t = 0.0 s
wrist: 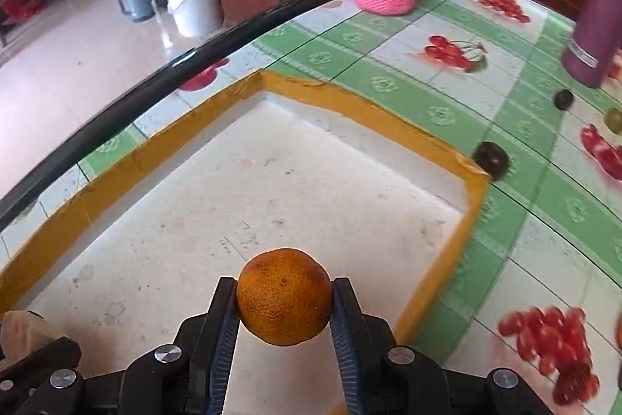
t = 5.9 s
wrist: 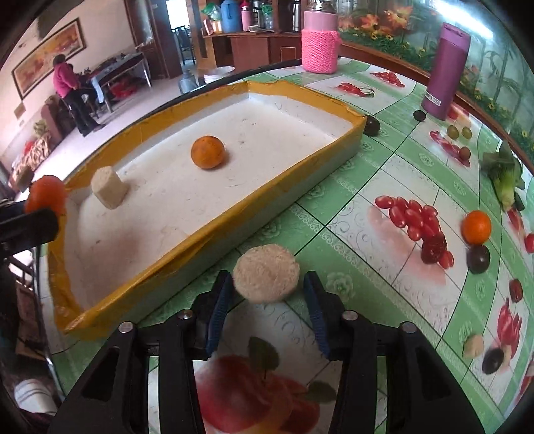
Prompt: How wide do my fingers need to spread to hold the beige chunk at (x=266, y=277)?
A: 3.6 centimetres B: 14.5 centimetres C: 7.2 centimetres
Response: A

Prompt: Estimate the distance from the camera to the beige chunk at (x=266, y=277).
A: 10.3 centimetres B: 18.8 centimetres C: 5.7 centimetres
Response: A

